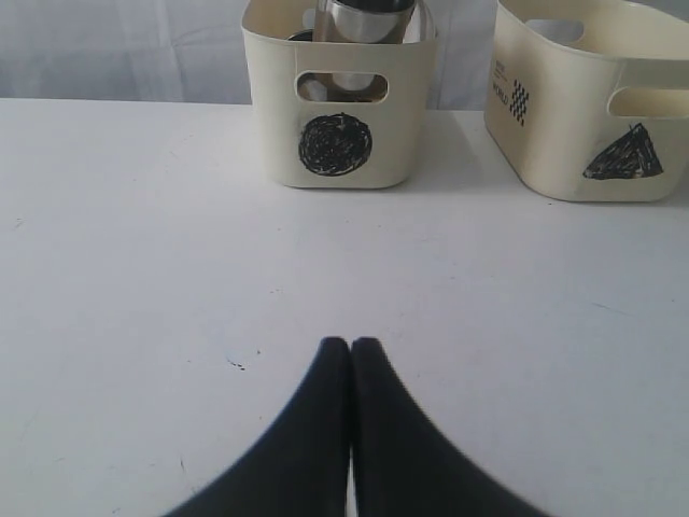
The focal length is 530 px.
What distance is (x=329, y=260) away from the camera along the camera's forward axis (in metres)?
0.427

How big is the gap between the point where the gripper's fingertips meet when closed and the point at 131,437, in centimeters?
21.8

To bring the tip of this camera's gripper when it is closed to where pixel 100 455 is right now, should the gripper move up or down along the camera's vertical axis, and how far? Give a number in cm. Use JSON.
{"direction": "down", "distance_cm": 8.3}

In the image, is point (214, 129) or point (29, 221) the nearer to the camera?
point (29, 221)

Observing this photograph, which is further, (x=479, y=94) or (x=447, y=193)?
(x=479, y=94)

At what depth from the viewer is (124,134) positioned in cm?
60.8

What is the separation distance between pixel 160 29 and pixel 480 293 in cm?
57.0

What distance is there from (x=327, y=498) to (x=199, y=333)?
0.307 m

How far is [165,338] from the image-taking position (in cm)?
34.8

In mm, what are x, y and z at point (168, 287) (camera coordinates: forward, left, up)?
(391, 128, -38)

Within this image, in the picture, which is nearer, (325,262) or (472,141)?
(325,262)

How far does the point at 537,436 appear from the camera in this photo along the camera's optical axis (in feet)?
0.978

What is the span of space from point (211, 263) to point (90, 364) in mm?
118

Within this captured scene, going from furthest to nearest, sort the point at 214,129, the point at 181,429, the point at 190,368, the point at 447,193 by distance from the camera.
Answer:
the point at 214,129
the point at 447,193
the point at 190,368
the point at 181,429

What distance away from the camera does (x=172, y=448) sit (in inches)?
11.14

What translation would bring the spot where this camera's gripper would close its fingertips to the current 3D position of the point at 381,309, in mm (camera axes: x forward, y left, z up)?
(260, -26, -22)

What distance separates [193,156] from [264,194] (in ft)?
0.367

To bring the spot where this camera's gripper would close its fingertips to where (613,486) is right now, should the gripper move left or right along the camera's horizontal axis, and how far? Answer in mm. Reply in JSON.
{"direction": "right", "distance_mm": 138}

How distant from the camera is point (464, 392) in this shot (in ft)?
1.052

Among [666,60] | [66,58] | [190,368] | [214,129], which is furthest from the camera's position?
[66,58]

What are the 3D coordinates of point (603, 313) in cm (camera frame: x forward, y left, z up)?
(38.8, -18.9, -5.7)

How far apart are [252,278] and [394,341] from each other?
121 mm

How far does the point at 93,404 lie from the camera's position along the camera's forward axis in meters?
0.304

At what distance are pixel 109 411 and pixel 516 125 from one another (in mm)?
445

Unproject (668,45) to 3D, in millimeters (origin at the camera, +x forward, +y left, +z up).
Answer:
(524, -319, 185)

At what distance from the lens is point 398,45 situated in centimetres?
42.5

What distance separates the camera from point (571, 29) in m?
0.656
